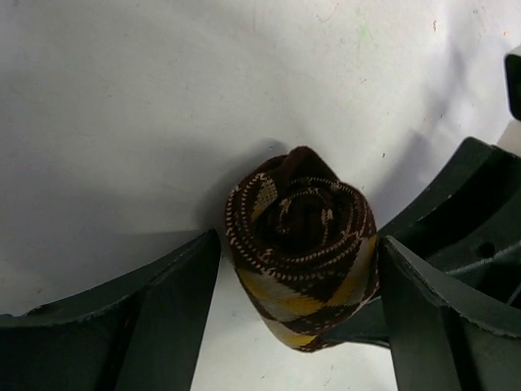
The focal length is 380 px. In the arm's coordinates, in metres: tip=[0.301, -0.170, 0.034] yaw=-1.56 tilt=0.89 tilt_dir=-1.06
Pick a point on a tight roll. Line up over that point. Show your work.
Tight roll: pixel (304, 243)
Spot straight below the gripper: (296, 242)
Gap right in the image ≈ -0.007 m, after correcting for the viewing angle (in raw pixels, the point is right of the landing spot)
Gap up in the image ≈ 0.009 m
Image right, in the arm's axes = (cos(yaw), sin(yaw)) = (cos(-1.56), sin(-1.56)) = (0.011, -1.000)
Image up, in the arm's axes = (-sin(yaw), cos(yaw)) = (1.000, 0.011)
Move = gap right * image right + gap up * image up = -0.007 * (0.011, -1.000) + 0.009 * (1.000, 0.011) = (0.009, 0.007) m
Target = tip + move = (0.301, -0.170) + (0.009, 0.007) = (0.310, -0.163) m
Length of the move = sqrt(0.009^2 + 0.007^2) = 0.011 m
Lined up before moving (within 0.02 m)? 0.011 < 0.02, so yes
